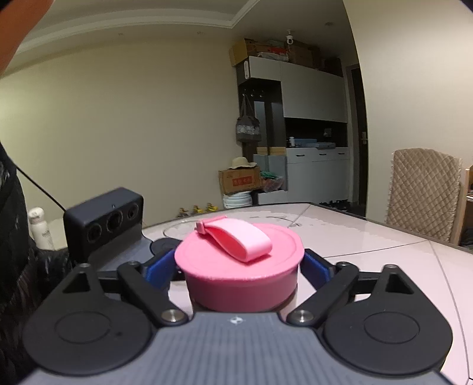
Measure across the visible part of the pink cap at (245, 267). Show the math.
Physical size ≈ 7.9 cm
Edges: (174, 256), (297, 276)
Size in the image = √((297 − 174)² + (276 − 256)²) = 125 px
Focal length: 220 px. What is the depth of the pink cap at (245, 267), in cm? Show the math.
Distance from the camera = focal length × physical size / size in the image = 220 × 7.9 / 125 = 13.9 cm
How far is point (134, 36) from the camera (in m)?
1.72
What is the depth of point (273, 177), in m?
2.46
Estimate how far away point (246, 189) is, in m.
2.33
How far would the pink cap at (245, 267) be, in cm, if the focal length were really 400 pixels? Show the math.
Distance from the camera = focal length × physical size / size in the image = 400 × 7.9 / 125 = 25.3 cm
